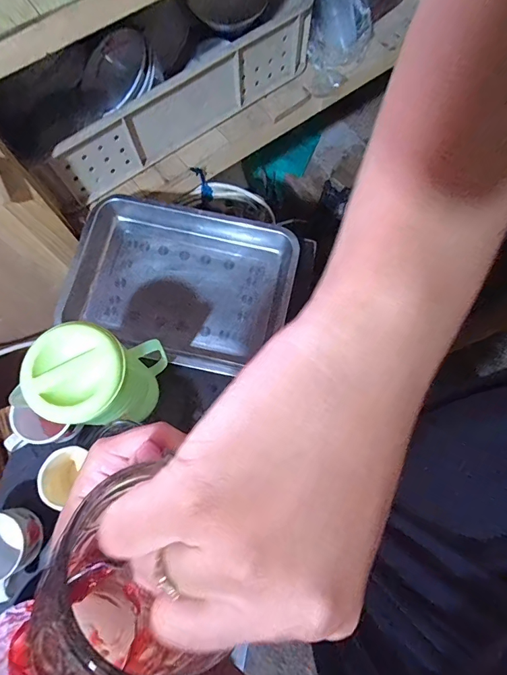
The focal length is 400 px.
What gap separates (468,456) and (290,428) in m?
0.178

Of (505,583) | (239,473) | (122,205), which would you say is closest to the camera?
(239,473)

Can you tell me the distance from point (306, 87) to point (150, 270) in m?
0.533

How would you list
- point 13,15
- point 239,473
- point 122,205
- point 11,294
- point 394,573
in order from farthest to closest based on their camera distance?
1. point 11,294
2. point 122,205
3. point 13,15
4. point 394,573
5. point 239,473

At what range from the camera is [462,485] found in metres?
0.225

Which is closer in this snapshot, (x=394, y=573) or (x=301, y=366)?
(x=301, y=366)

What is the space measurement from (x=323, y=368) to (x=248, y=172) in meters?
1.332

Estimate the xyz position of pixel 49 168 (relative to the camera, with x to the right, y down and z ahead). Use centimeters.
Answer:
(-33.5, -27.7, 65.0)

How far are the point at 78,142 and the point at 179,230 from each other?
0.694 feet

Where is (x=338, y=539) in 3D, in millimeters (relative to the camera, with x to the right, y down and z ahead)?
(21, 51, 99)

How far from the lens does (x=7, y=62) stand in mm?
484

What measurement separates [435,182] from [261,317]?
21.71 inches

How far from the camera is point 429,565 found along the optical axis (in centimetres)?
21.3

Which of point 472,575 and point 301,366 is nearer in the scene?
point 301,366

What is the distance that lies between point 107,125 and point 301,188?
740mm

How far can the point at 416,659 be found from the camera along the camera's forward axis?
19.1 cm

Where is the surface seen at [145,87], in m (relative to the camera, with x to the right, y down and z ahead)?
(-0.194, -0.449, 0.709)

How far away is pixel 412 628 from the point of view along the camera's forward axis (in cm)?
20.0

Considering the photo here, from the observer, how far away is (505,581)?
181mm

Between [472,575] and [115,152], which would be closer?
[472,575]

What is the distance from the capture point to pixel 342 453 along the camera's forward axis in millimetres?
103

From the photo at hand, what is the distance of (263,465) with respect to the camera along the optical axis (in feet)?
0.328

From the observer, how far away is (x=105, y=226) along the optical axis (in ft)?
2.237
